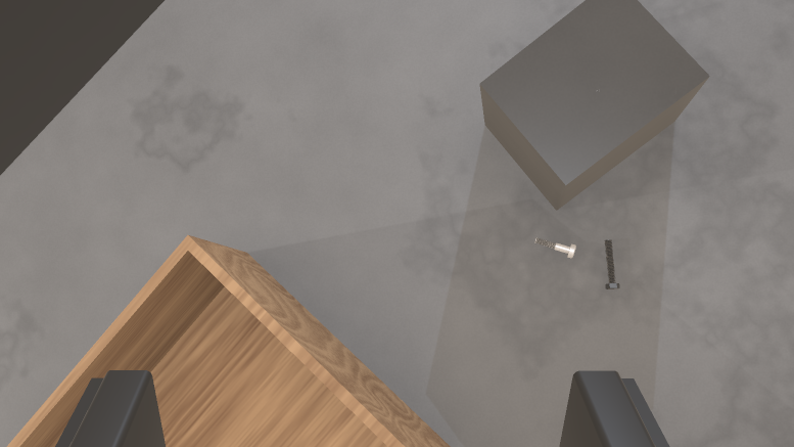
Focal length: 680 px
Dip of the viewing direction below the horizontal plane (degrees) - 77 deg
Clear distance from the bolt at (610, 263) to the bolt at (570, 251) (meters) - 0.011 meters
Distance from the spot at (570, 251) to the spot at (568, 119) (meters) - 0.061 meters
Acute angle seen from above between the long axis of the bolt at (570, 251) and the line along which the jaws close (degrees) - 19 deg
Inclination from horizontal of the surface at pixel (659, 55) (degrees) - 0 deg
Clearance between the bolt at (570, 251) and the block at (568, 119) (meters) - 0.013 meters
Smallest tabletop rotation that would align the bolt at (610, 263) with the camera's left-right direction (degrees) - 87 deg
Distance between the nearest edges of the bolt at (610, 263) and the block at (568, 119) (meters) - 0.021 meters
